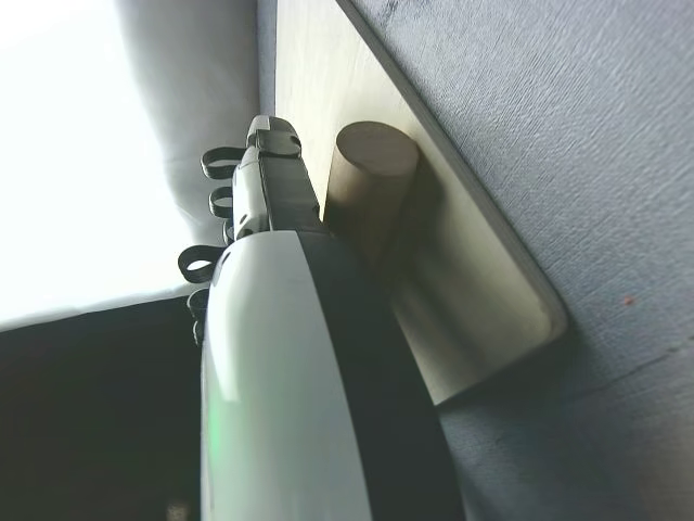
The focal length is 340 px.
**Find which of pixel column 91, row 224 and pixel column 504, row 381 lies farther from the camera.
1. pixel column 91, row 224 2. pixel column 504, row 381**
1

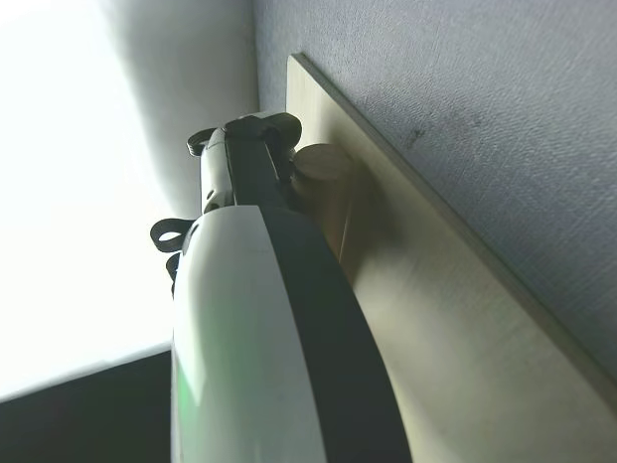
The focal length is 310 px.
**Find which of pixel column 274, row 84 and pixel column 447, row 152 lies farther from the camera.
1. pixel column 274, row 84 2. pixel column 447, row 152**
1

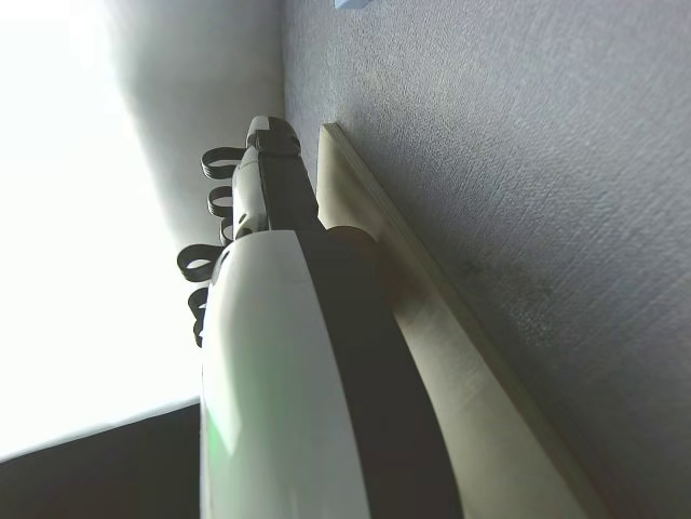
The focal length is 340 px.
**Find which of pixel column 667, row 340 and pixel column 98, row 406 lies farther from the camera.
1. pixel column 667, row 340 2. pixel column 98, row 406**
2

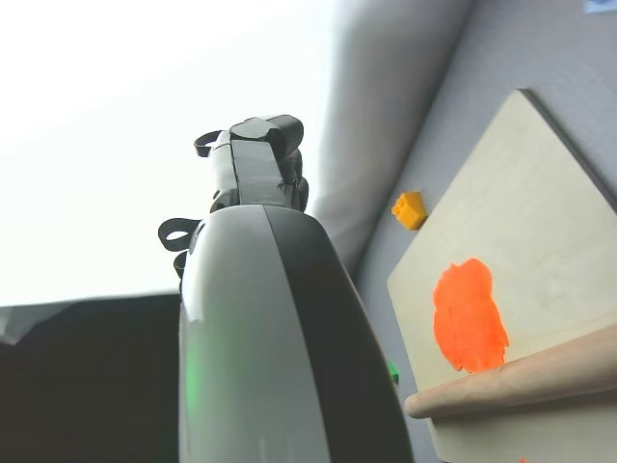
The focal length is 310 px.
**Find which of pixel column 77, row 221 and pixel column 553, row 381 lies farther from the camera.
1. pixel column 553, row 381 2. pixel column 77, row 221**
2

